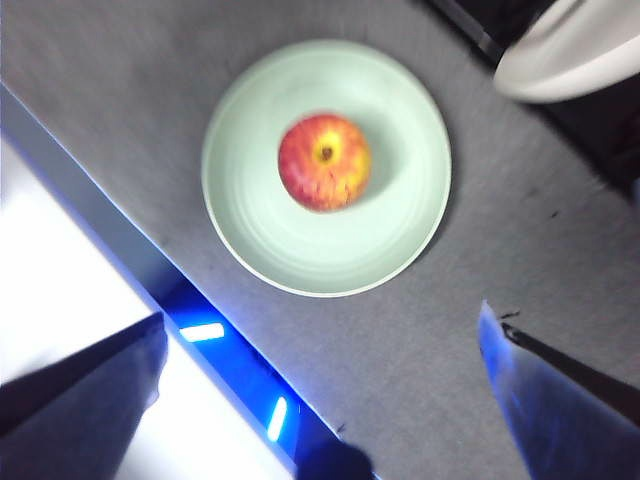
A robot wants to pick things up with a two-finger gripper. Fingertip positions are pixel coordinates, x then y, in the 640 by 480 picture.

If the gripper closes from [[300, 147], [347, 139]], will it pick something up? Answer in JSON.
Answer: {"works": false, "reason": "too_narrow"}

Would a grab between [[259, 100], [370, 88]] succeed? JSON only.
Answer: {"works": false, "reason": "misses"}

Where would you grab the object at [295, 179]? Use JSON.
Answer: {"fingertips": [[272, 189], [380, 145]]}

